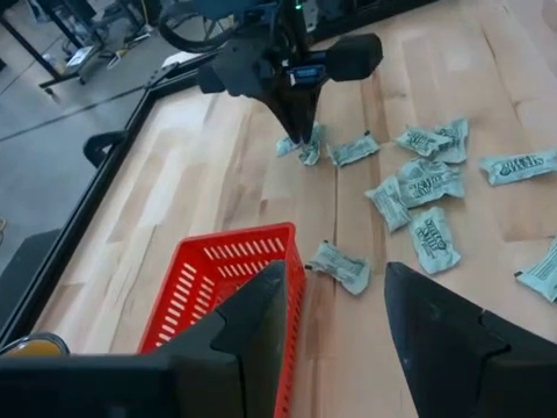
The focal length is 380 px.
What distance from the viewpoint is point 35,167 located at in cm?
303.3

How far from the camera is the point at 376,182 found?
35.7 cm

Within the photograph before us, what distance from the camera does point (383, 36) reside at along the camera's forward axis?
518 mm

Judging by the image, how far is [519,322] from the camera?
0.752ft

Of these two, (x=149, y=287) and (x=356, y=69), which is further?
(x=149, y=287)

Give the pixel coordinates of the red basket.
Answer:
(223, 289)

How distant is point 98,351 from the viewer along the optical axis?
14.71 inches

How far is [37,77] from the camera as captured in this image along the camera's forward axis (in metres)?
4.541

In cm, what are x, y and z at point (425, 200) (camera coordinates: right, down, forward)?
(12.4, -0.7, 31.1)

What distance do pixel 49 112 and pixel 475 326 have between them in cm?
440.8

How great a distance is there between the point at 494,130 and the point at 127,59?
4099mm

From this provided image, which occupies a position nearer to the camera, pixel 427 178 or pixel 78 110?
pixel 427 178

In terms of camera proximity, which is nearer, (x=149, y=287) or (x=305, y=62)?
(x=305, y=62)

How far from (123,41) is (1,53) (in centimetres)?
159.8

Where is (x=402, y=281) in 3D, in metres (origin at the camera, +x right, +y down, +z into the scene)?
(0.030, 0.018, 0.089)

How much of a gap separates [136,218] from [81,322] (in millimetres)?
138

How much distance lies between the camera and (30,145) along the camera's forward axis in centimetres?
336.4

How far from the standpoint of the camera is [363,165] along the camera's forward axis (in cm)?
37.9
